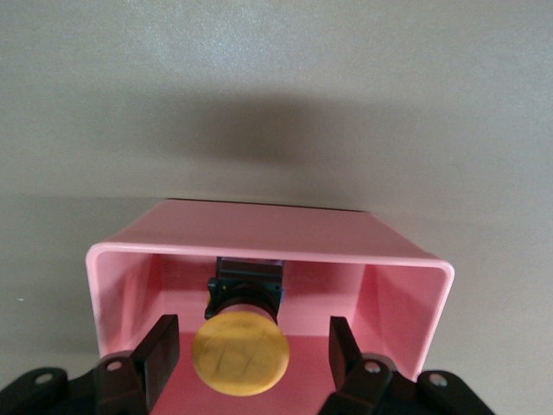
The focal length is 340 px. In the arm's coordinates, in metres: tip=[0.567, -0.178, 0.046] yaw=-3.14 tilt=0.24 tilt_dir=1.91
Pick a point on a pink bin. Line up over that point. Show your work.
Pink bin: pixel (260, 251)
Where the gripper would land: (256, 330)
Offset right in the image ≈ 0.002 m
Offset up in the image ≈ 0.054 m
Image right, in the arm's axes = (cos(yaw), sin(yaw)) = (cos(-3.14), sin(-3.14)) = (-1.000, -0.002)
Image up, in the arm's axes = (-sin(yaw), cos(yaw)) = (0.002, -1.000)
Move = offset right × image right + offset up × image up = 0.002 × (-1.000, -0.002) + 0.054 × (0.002, -1.000) = (-0.002, -0.054) m
Target = tip + move = (0.567, -0.178) + (-0.002, -0.054) = (0.565, -0.232) m
Distance to move = √((-0.002)² + (-0.054)²) = 0.054 m
Lined up already (within 0.02 m)? 0.054 ≥ 0.02, so no
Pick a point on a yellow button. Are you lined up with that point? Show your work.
Yellow button: pixel (240, 356)
Where the gripper would land: (256, 330)
Offset right in the image ≈ -0.007 m
Offset up in the image ≈ 0.016 m (as if seen from straight overhead; perspective puts the point's pixel below the landing spot)
Image right, in the arm's axes = (cos(yaw), sin(yaw)) = (cos(-3.14), sin(-3.14)) = (-1.000, -0.002)
Image up, in the arm's axes = (-sin(yaw), cos(yaw)) = (0.002, -1.000)
Move = offset right × image right + offset up × image up = -0.007 × (-1.000, -0.002) + 0.016 × (0.002, -1.000) = (0.007, -0.016) m
Target = tip + move = (0.567, -0.178) + (0.007, -0.016) = (0.574, -0.194) m
Distance to move = √(0.007² + (-0.016)²) = 0.017 m
Lined up (within 0.02 m)? 0.017 < 0.02, so yes
